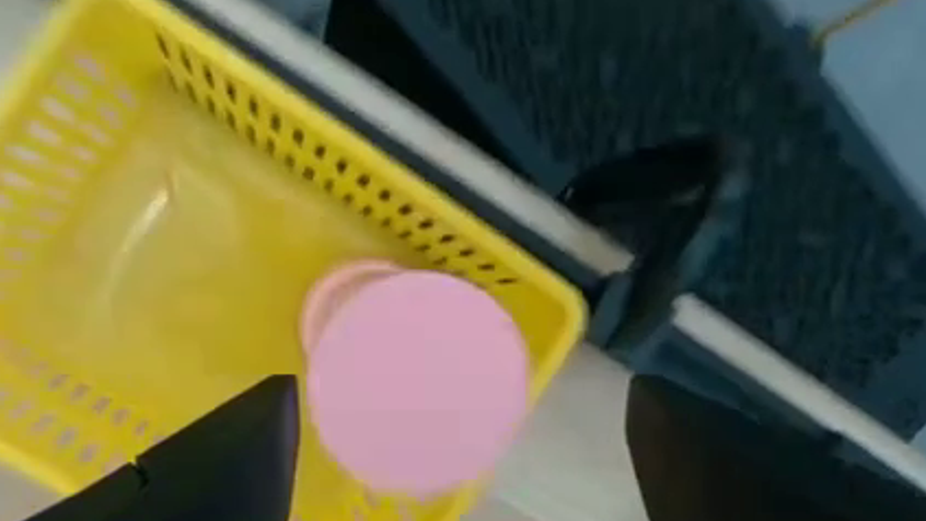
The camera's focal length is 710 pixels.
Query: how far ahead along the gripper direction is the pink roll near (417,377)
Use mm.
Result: Approx. 23mm
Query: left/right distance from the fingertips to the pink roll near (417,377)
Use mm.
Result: 6mm to the left
